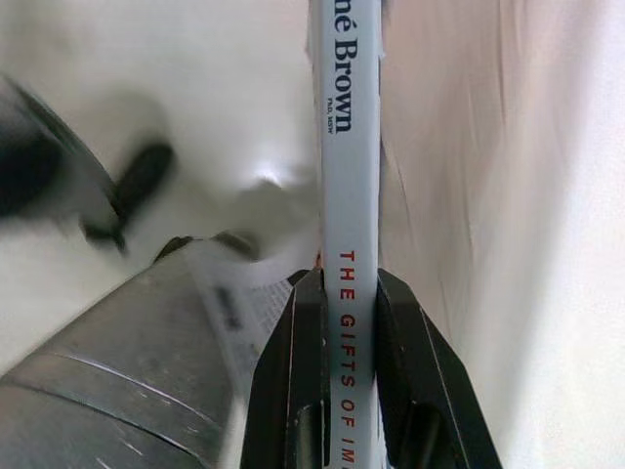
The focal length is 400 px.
Query: How far from the camera would you say the grey-spined book at (347, 147) is? Answer in cm. Digits only.
Result: 8.1
Query: Need depth of point (475, 414) from the camera. Answer in cm. Digits only.
Result: 6.4
Query: Guess how far point (422, 454) is from the lens. Answer in cm. Digits only.
Result: 6.8
Query: how far between point (475, 414) and the grey-spined book at (347, 147)
Answer in cm. Digits only.
Result: 5.4
